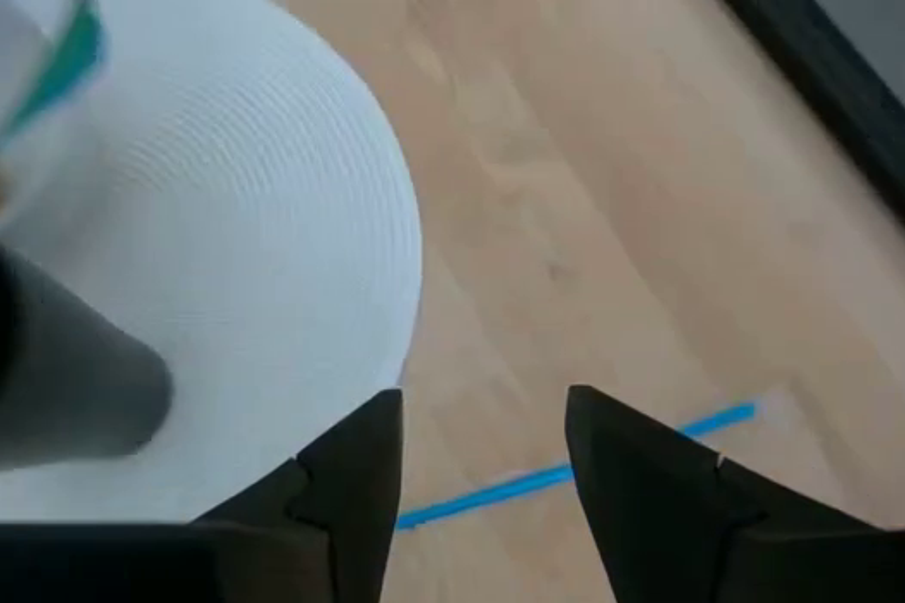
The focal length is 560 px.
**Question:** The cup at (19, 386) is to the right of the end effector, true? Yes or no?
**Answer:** No.

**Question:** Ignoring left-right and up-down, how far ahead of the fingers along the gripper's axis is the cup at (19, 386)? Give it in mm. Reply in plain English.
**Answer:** That'd be 39mm.

